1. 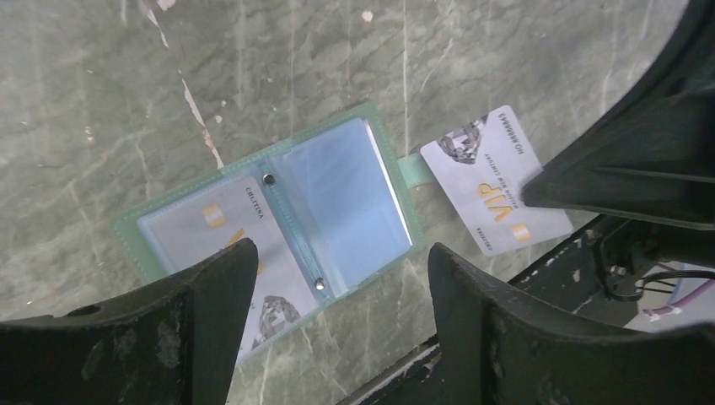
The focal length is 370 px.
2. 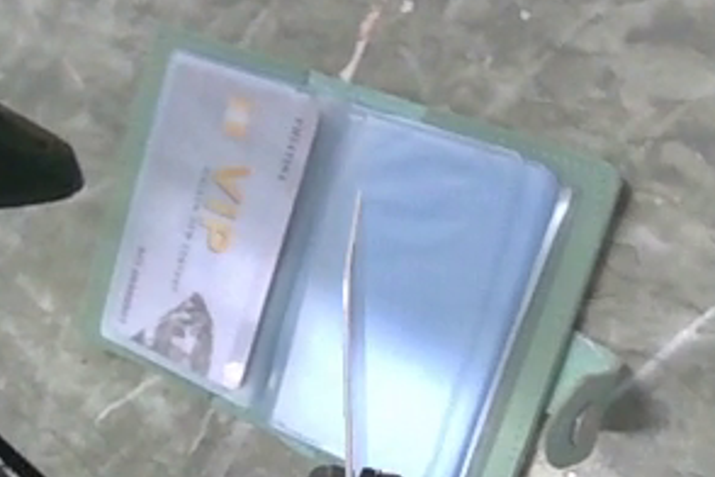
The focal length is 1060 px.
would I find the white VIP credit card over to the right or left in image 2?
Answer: left
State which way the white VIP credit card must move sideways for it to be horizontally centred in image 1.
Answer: left
